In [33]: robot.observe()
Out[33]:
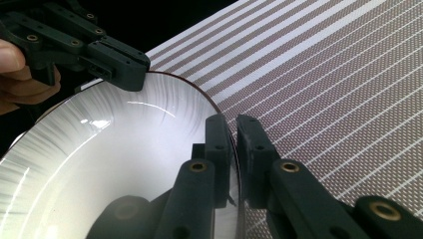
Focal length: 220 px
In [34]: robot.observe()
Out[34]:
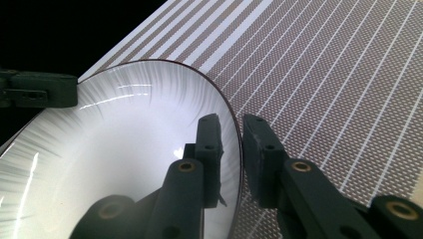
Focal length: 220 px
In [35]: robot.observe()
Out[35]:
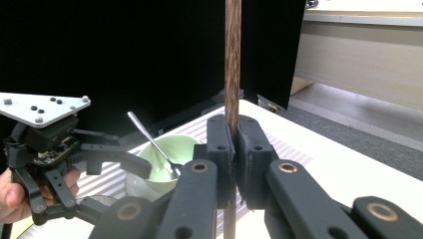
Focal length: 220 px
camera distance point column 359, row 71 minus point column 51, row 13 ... 373 millimeters
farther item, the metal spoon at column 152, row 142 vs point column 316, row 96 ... point column 316, row 96
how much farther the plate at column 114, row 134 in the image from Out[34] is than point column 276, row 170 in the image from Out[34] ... 104 millimeters
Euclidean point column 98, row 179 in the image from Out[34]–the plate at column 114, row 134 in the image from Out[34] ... 37 millimeters
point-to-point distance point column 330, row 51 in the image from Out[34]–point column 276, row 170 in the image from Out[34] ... 134 millimeters
